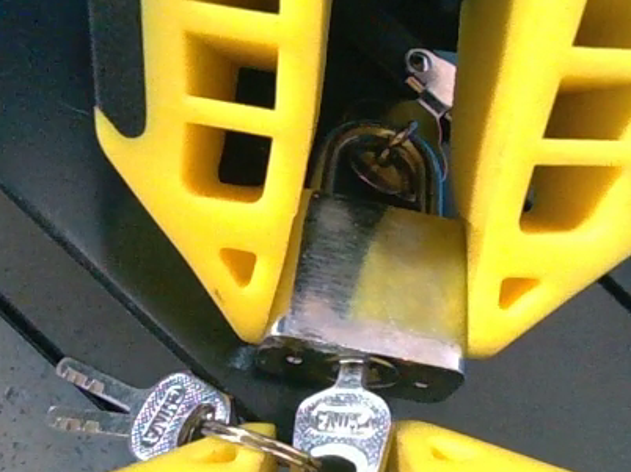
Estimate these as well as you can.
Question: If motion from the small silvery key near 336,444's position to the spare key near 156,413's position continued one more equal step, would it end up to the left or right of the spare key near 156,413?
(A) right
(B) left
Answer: (B) left

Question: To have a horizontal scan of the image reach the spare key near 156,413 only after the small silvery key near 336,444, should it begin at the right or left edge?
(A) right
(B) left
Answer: (A) right

